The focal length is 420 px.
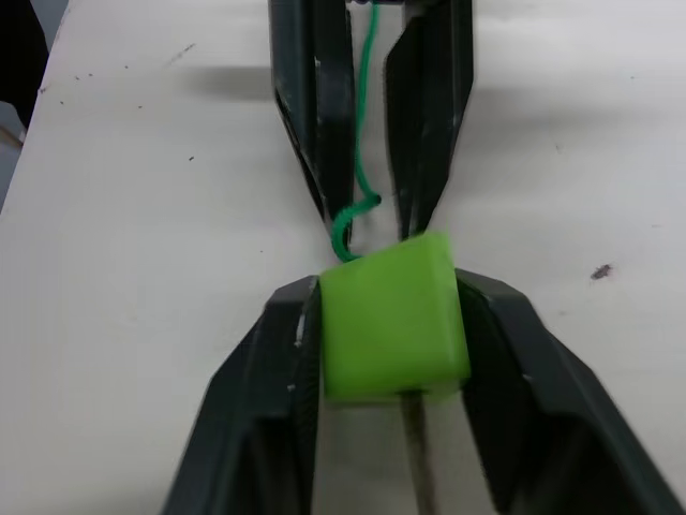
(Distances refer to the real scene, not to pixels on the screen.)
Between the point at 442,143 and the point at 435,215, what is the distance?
0.020 metres

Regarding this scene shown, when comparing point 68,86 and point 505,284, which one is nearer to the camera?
point 505,284

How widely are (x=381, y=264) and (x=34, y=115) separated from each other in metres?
0.118

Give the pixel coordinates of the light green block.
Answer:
[394, 319]

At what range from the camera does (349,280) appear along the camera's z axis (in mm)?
87

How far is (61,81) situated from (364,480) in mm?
147

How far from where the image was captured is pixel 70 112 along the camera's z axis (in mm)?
128

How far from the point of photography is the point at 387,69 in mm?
112

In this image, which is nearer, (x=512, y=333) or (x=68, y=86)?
(x=512, y=333)

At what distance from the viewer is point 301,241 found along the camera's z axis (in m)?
0.109

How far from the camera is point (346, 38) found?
94 mm

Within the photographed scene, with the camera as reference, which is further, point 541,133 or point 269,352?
point 541,133

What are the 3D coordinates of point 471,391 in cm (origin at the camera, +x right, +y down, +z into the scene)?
(2.3, 2.5, 7.7)

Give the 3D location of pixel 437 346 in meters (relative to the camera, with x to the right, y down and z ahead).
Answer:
(0.017, 0.016, 0.074)

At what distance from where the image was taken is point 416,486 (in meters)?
0.083

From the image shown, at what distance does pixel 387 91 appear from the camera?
0.112m

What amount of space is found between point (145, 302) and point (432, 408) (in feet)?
0.235

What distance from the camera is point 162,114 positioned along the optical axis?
12.6 cm
